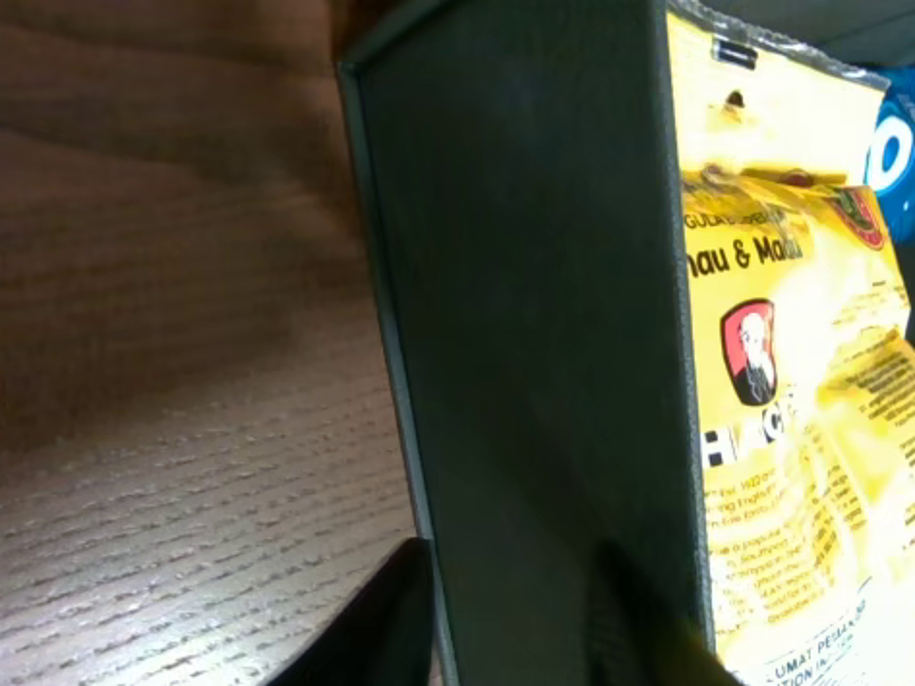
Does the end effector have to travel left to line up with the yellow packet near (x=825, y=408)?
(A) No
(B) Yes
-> A
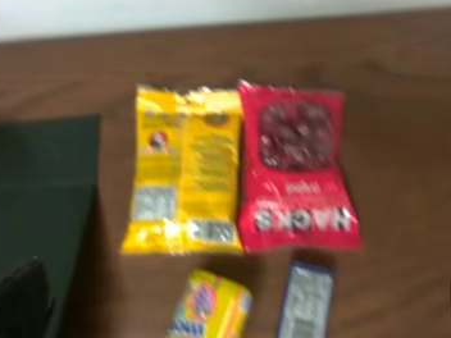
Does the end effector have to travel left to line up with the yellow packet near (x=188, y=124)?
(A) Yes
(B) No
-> A
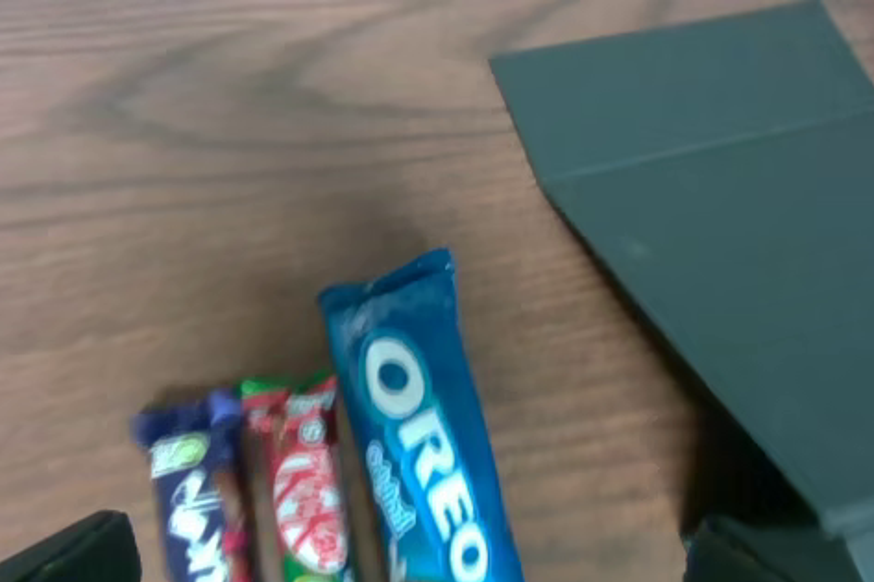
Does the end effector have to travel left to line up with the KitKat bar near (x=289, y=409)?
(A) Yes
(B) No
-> A
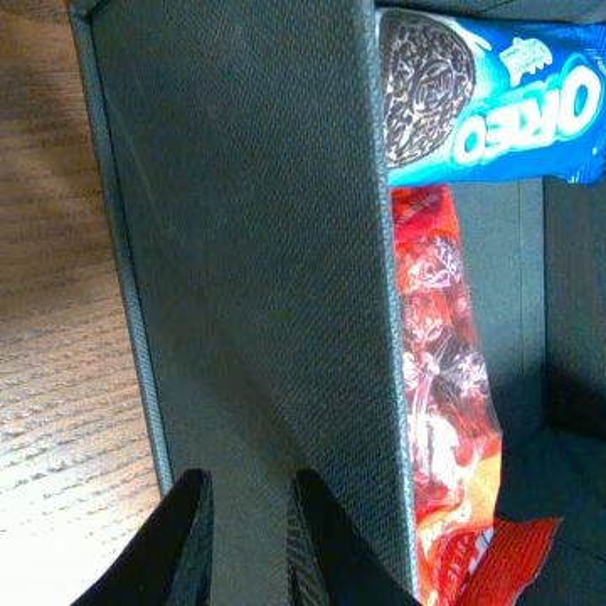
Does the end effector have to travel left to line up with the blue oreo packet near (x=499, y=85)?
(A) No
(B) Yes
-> A
